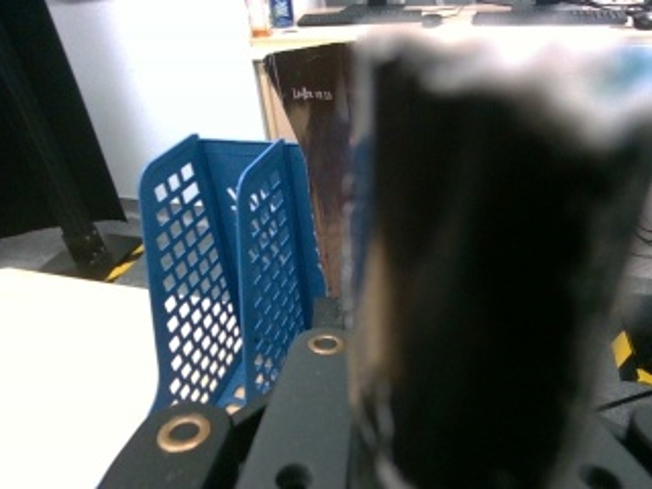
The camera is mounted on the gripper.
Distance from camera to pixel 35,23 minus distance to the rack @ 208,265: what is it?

0.963 m

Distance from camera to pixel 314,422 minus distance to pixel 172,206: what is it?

-0.329 m

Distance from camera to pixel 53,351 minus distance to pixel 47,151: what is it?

-0.968 m

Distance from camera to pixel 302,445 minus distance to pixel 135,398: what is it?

-0.443 m

